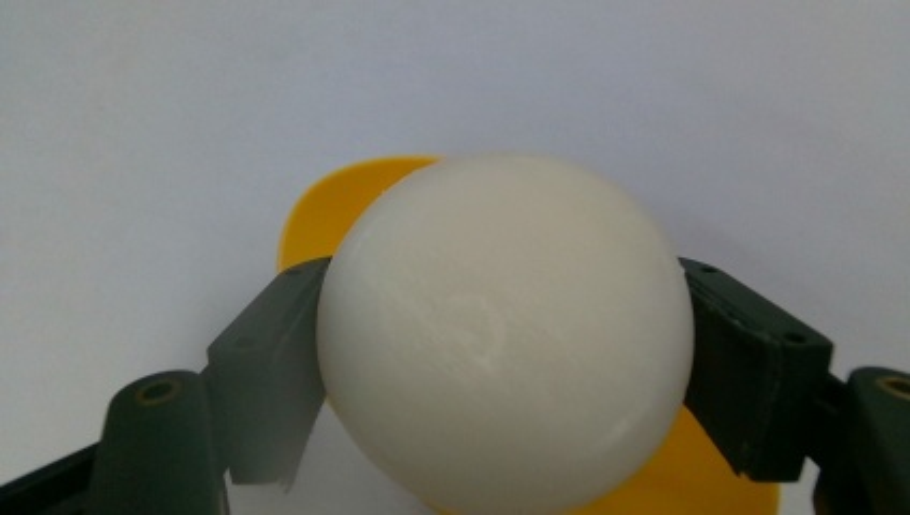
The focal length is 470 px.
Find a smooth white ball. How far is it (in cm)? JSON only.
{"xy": [507, 312], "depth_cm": 6.9}
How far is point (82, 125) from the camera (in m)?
0.220
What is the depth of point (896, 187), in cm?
16.6
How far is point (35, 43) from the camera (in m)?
0.246
